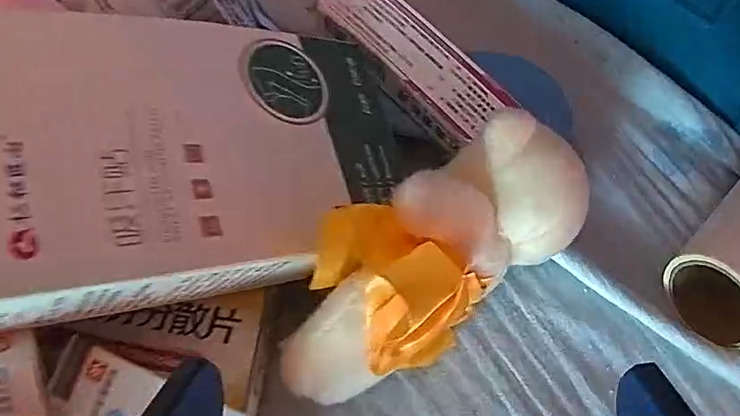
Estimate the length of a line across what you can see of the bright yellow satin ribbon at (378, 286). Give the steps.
Real size ≈ 4.3 cm
Opposite edges: (319, 244), (453, 341)
Size in pixels = √((453 − 319)² + (341 − 244)²) = 165 px
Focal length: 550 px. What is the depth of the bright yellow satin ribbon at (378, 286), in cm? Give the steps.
Distance from the camera = focal length × real size / size in pixels = 550 × 4.3 / 165 = 14.3 cm
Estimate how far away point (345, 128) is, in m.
0.167
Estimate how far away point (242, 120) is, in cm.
14.2
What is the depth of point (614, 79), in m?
0.245
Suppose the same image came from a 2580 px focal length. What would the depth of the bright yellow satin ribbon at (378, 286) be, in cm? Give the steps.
Distance from the camera = focal length × real size / size in pixels = 2580 × 4.3 / 165 = 67.2 cm
